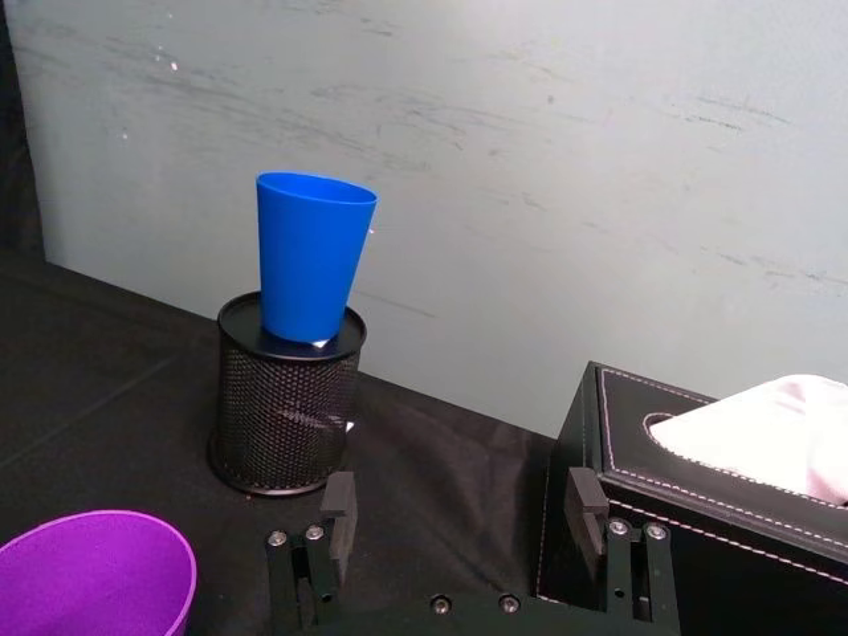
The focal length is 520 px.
Across, is the blue cup located at (x=313, y=217) bigger than 2 cm?
Answer:
yes
Give me a length estimate for the blue cup located at (x=313, y=217). Give it in cm.
Answer:
9.5 cm
Which of the two, the blue cup located at (x=313, y=217) or the purple cup located at (x=96, y=573), is further from the camera?
Answer:
the blue cup
